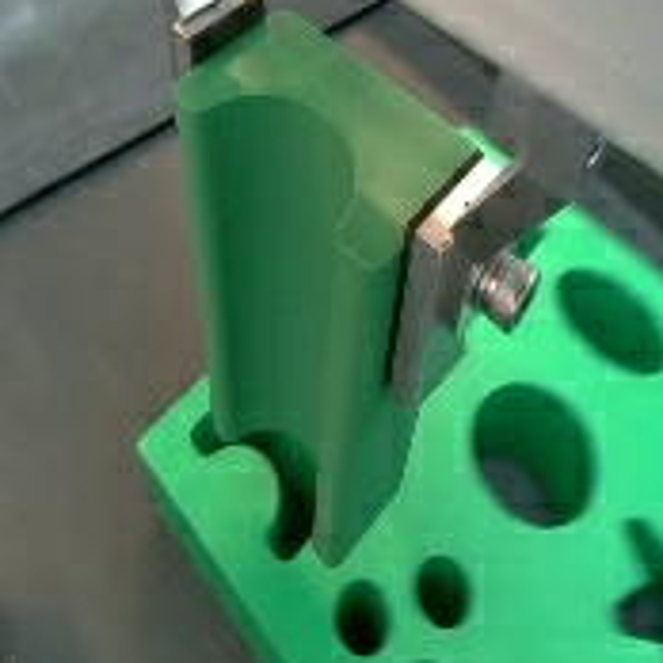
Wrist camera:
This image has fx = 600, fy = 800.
Say how far the spot at pixel (13,299) is from the spot at pixel (516,535). (in mm) 291
Could you figure out which of the spot at pixel (462,188) and the spot at pixel (13,299) is farther away? spot at pixel (13,299)
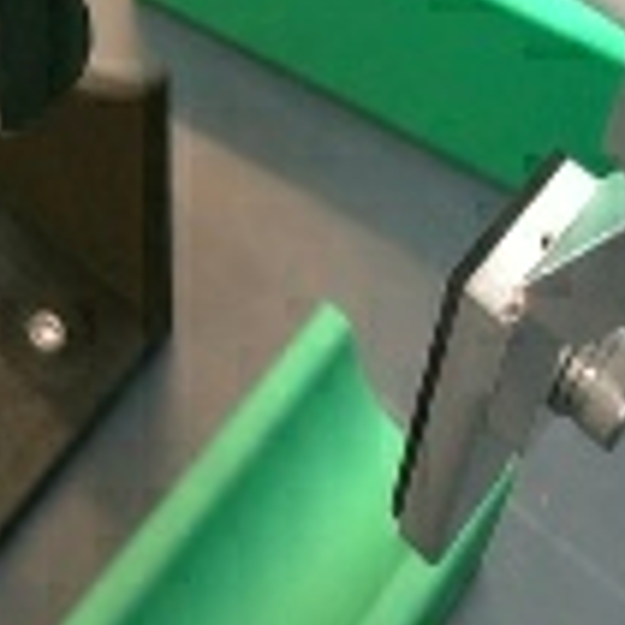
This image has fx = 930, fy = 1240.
Say how far the spot at pixel (217,479) is from the spot at pixel (26,104). (in mm) 83
Could you figure out which of the spot at pixel (377,425) and the spot at pixel (336,157) is farther away? spot at pixel (336,157)
